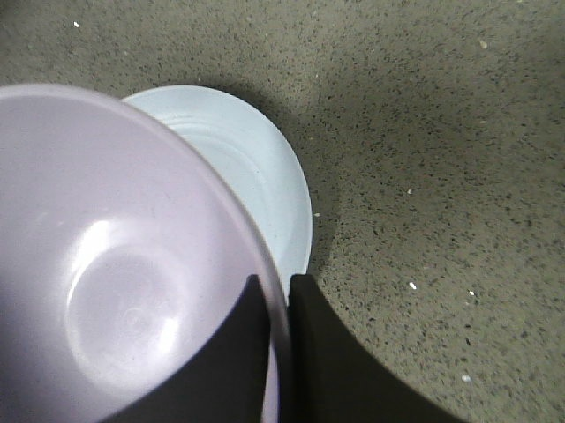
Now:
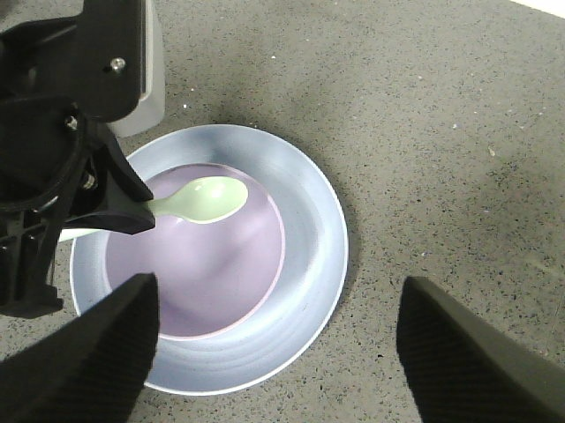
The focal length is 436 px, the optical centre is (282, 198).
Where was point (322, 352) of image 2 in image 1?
hidden
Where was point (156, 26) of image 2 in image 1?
out of view
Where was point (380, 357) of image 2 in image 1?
[371, 320]
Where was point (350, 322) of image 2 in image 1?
[334, 287]
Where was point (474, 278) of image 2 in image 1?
[475, 209]
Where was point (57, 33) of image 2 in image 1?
moved
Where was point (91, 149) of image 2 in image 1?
moved
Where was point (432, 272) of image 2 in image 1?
[422, 211]
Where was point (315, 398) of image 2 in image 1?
hidden
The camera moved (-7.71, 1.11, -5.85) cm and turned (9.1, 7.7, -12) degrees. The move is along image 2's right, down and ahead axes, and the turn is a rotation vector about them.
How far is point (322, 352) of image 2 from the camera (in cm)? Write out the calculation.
Same point in image 1: hidden, so can't triangulate
Estimated depth ≈ 34.1 cm
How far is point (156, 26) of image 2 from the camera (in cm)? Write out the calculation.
Same point in image 1: out of view, so can't triangulate
Estimated depth ≈ 18.5 cm
